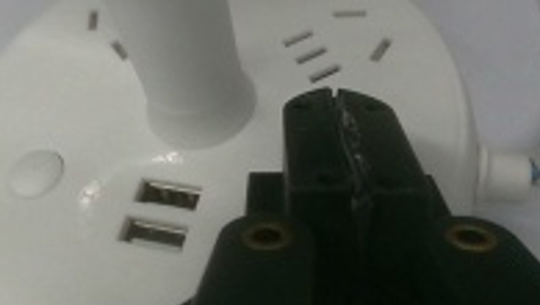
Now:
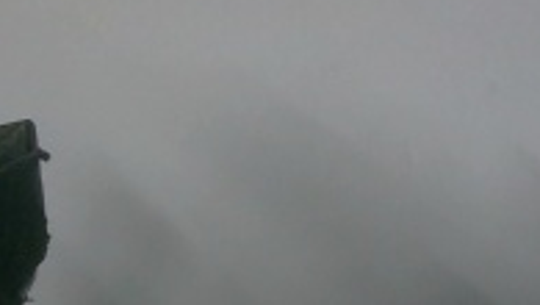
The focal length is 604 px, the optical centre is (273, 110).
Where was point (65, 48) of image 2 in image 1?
out of view
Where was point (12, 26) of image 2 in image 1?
out of view
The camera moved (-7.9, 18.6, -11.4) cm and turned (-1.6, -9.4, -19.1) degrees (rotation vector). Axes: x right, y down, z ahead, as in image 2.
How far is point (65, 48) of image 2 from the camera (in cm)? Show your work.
Match in image 1: out of view, so can't triangulate
Depth by eye ≈ 16.2 cm
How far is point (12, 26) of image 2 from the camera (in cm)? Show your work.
Match in image 1: out of view, so can't triangulate
Depth by eye ≈ 16.7 cm
